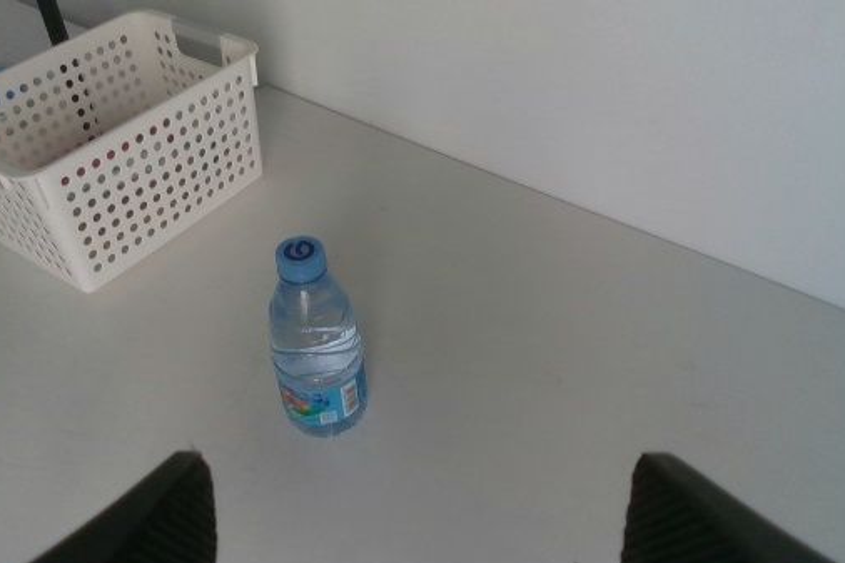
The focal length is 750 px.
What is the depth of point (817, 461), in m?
0.538
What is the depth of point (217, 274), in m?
0.715
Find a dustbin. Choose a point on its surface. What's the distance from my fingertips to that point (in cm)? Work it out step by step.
Where the fingertips would meet: at (422, 500), depth ≈ 11.9 cm
Dustbin: at (97, 142), depth ≈ 60.4 cm
Forward = object depth − fingertip depth = 60.4 − 11.9 = 48.5 cm
Right of the fingertips ≈ -23.2 cm
Down from the fingertips ≈ -15.6 cm
Straight-line distance = √(forward² + right² + down²) = √(48.5² + (-23.2)² + (-15.6)²) = 56.0 cm
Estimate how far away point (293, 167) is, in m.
0.838
